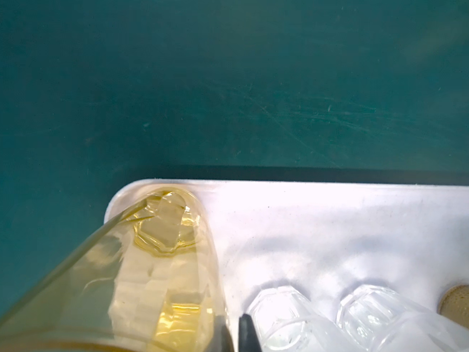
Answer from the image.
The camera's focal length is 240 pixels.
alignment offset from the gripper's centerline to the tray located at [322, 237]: right 8.2 centimetres and down 3.9 centimetres
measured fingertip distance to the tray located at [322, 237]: 13.9 centimetres
